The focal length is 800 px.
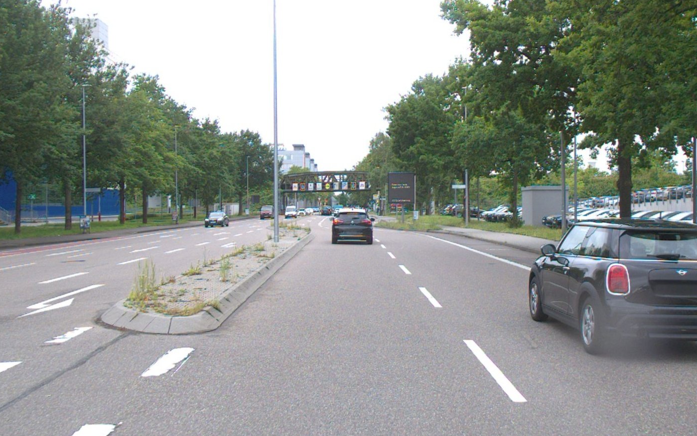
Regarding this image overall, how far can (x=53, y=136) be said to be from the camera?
47.8 metres

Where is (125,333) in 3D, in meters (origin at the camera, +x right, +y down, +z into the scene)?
(-2.66, 1.31, 9.77)

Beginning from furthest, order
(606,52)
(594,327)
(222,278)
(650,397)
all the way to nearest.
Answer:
(606,52) > (222,278) > (594,327) > (650,397)

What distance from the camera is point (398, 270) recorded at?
64.2 ft

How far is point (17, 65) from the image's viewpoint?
44.0 metres

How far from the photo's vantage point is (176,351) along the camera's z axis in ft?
28.0

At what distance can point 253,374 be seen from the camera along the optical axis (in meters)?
7.36

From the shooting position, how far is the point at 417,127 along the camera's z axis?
6769 cm

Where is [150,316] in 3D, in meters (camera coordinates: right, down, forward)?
(-2.40, 1.14, 9.92)

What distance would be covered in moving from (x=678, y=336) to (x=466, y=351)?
7.41ft

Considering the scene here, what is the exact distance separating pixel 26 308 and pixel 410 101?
59212 millimetres

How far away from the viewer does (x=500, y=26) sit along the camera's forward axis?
27797 mm

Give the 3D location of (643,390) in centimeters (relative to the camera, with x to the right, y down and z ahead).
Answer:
(257, 143, 691)

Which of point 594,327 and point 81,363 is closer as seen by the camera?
point 81,363

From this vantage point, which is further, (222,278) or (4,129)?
(4,129)

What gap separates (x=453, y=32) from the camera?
2777cm

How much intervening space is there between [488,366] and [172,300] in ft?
16.9

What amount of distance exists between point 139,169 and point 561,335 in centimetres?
7333

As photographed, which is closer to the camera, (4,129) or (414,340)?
(414,340)

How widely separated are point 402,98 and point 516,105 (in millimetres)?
39734

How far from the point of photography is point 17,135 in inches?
1809

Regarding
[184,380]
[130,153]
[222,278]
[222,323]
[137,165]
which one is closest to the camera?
[184,380]

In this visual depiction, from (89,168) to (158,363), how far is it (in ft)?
220
